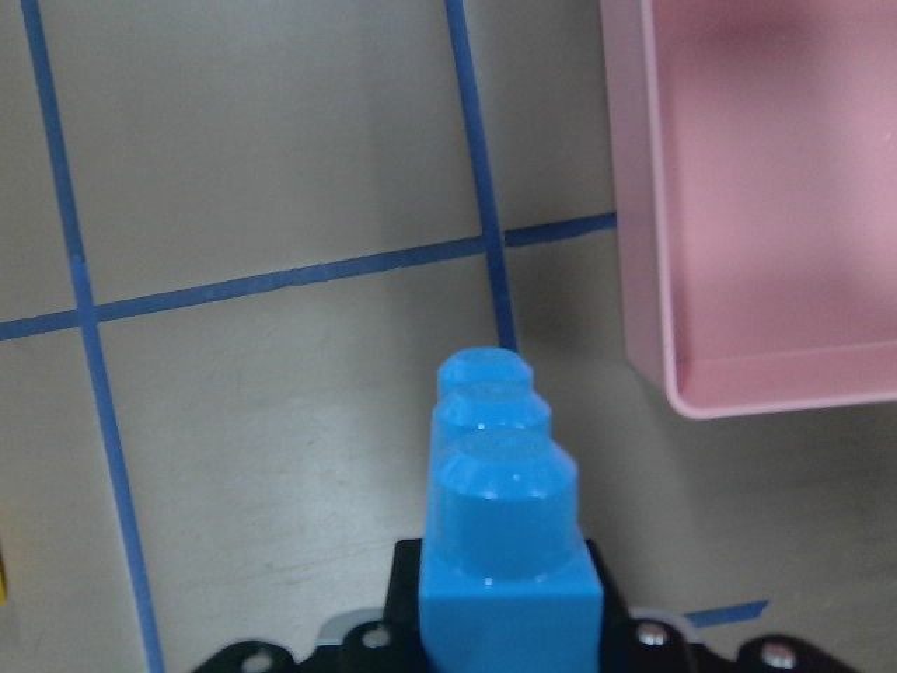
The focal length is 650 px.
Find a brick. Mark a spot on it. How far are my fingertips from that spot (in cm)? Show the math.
Where the fingertips would meet: at (502, 572), depth ≈ 16.0 cm
Brick: at (499, 534), depth ≈ 12.5 cm
Forward = object depth - fingertip depth = 12.5 - 16.0 = -3.5 cm
Right of the fingertips ≈ -0.3 cm
Down from the fingertips ≈ -2.0 cm
Distance = sqrt(forward^2 + right^2 + down^2) = sqrt((-3.5)^2 + (-0.3)^2 + (-2.0)^2) = 4.0 cm
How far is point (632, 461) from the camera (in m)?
0.381
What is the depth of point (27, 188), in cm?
36.7
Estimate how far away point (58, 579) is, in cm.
38.3
